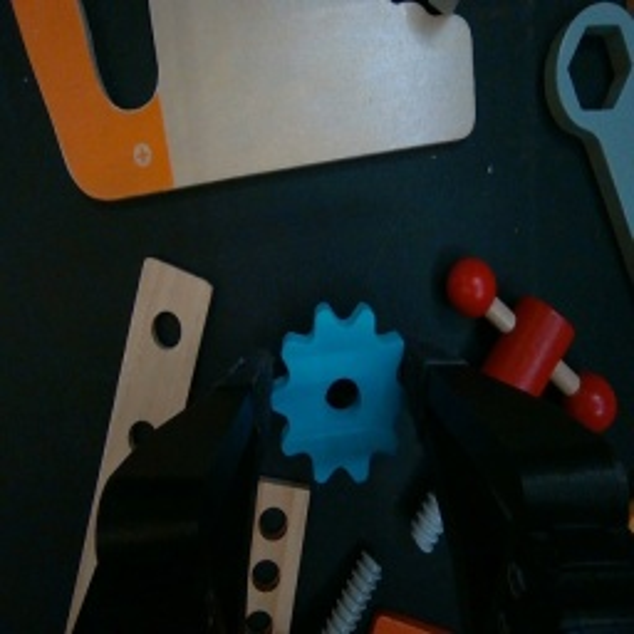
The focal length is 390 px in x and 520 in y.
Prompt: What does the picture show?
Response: Toy tools and parts, including a saw, a wrench and a blue gear, lie on a dark surface between two black gripper fingers.

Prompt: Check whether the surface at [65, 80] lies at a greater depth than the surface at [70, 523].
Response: No

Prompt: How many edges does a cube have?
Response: Twelve.

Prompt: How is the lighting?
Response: Dim, with dark shadows.

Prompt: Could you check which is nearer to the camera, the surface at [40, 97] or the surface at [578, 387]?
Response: The surface at [40, 97], it seems.

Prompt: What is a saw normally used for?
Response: It is used for cutting materials such as wood.

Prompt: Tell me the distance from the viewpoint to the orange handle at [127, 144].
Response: The camera is 151mm from the orange handle at [127, 144].

